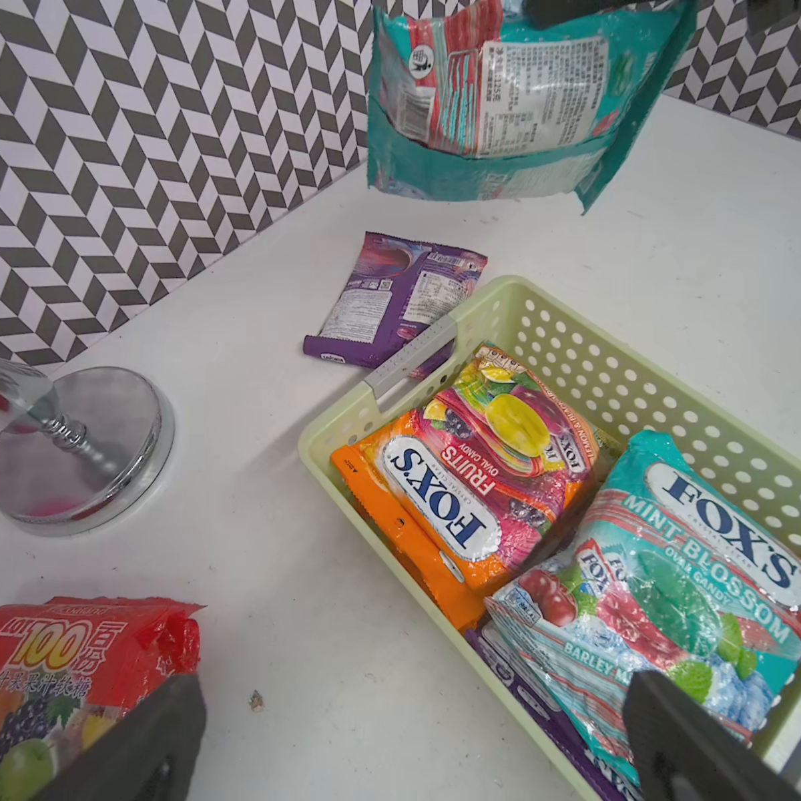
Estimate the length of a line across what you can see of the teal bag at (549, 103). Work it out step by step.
Physical size ≈ 15.8 cm
Endpoints: (368, 102), (653, 105)
Apparent size = √((653 − 368)² + (105 − 102)²) = 285 px
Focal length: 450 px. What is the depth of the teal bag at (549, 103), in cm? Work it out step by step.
Depth = focal length × physical size ÷ apparent size = 450 × 15.8 ÷ 285 = 24.9 cm
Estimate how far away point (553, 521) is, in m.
0.298
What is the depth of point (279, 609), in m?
0.332
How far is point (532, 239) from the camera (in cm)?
49.7
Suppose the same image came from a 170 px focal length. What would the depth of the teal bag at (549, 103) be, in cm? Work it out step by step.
Depth = focal length × physical size ÷ apparent size = 170 × 15.8 ÷ 285 = 9.4 cm
